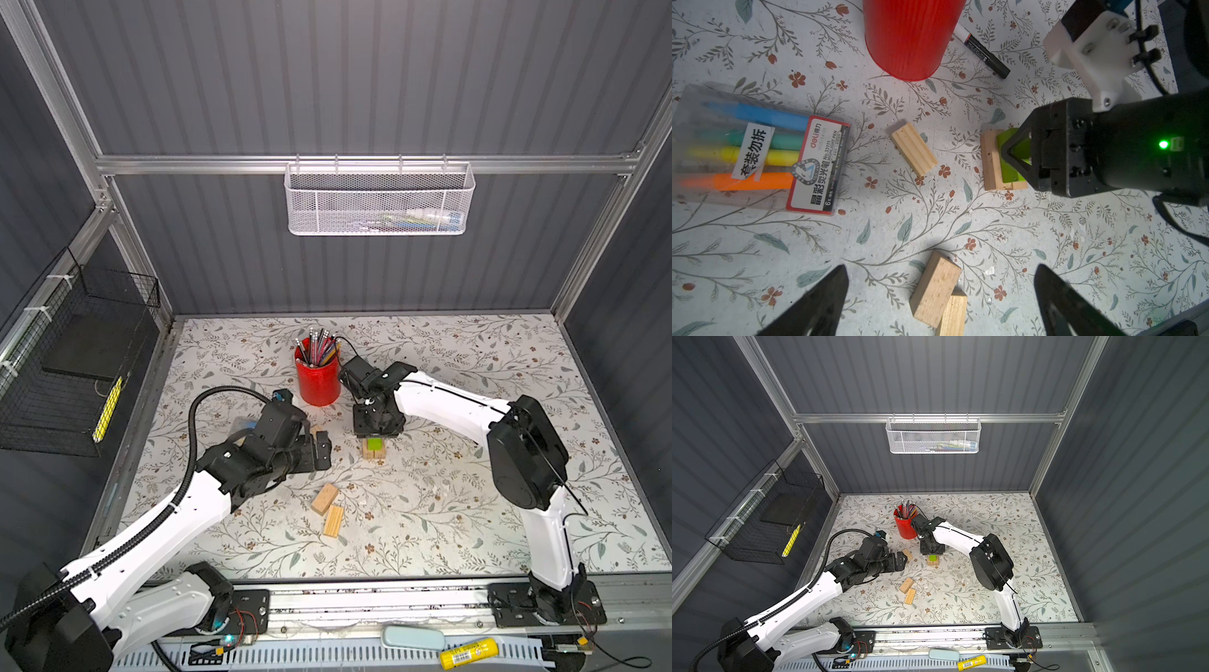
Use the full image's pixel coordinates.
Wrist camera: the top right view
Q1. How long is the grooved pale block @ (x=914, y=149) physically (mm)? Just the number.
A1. 61

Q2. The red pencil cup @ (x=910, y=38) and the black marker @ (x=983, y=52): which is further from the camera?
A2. black marker

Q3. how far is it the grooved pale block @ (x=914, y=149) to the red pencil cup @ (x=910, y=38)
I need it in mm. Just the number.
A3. 108

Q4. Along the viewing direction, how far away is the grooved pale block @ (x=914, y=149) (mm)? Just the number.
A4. 231

